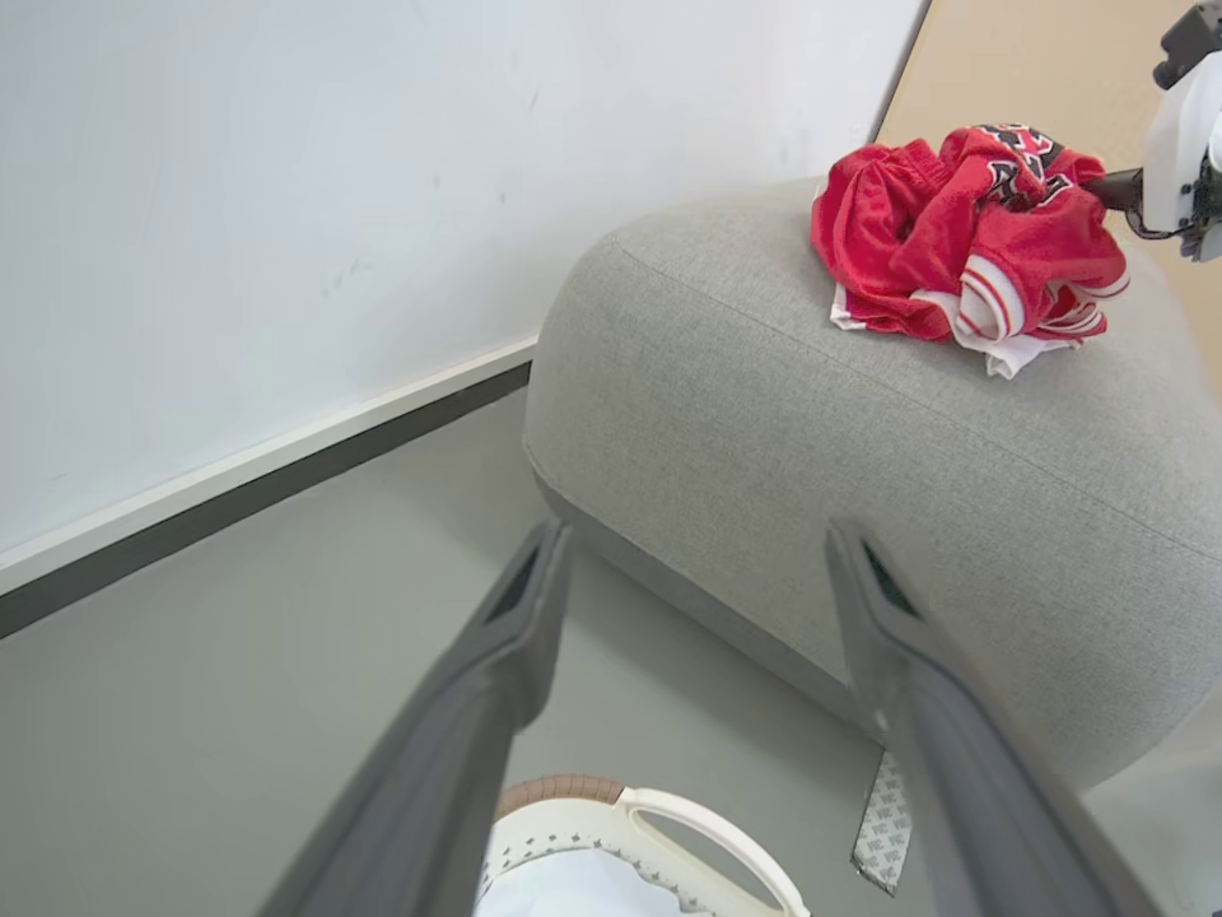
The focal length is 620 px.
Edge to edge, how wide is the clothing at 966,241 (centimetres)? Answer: 16.8 centimetres
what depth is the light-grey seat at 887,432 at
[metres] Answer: 0.406 metres
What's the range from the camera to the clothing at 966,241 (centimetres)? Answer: 40.3 centimetres
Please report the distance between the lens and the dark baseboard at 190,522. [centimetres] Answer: 52.8 centimetres
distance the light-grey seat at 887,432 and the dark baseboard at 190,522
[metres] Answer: 0.584 metres
